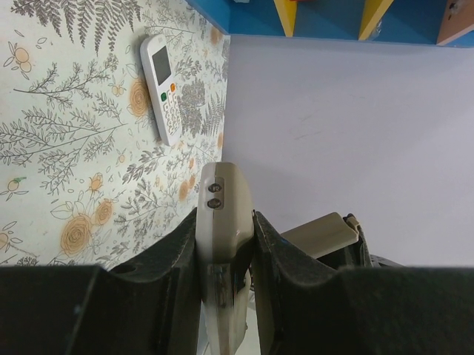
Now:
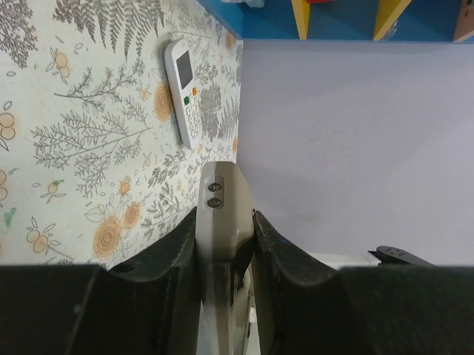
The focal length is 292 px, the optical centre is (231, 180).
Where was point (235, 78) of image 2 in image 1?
[221, 73]
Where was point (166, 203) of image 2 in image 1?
[142, 199]
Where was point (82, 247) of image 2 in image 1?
[47, 244]
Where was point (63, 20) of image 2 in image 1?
[23, 13]
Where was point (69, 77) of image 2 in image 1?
[31, 72]
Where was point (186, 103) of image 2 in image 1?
[163, 100]
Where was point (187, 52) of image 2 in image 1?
[164, 47]
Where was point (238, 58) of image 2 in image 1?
[224, 53]
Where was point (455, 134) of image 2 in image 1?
[438, 137]
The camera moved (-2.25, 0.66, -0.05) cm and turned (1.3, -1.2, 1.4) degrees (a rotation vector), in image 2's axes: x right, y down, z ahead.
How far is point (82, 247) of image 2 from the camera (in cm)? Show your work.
Match in image 1: (47, 244)
Lens distortion: small
With the camera's turn undone = (47, 244) rotated by (-1.3, 1.2, -1.4) degrees = (56, 254)
Shift in x = 56 - 82 = -26 px
Pixels from centre = 56 - 231 = -175 px
Depth = (focal length * move right - pixels from centre * move ahead) / shift = (292 * (-2.25) - (-175) * (-0.05)) / (-26) = (-657 - 8.75) / (-26) = -665.75 / (-26) = 25.6 cm
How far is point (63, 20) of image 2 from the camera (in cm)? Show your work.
Match in image 1: (23, 13)
Lens distortion: small
With the camera's turn undone = (23, 13) rotated by (-1.3, 1.2, -1.4) degrees = (31, 29)
Shift in x = 31 - 63 = -32 px
Pixels from centre = 31 - 231 = -200 px
Depth = (focal length * move right - pixels from centre * move ahead) / shift = (292 * (-2.25) - (-200) * (-0.05)) / (-32) = (-657 - 10) / (-32) = -667 / (-32) = 20.8 cm
